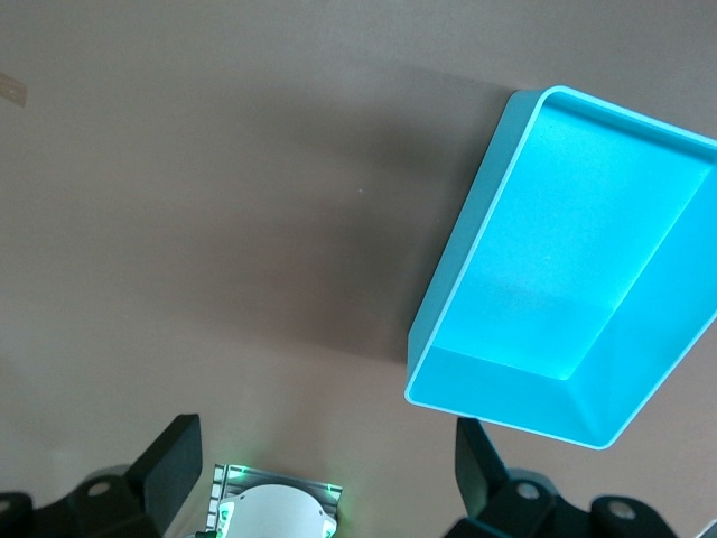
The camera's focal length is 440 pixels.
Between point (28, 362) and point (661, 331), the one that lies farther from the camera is point (28, 362).
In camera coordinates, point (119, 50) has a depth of 397 mm.
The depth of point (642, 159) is 426 mm.
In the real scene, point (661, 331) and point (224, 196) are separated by 471 mm, point to point.
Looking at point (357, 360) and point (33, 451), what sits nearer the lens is point (357, 360).
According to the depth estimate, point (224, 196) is 458 mm from the camera.
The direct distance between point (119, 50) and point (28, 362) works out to 428 mm.
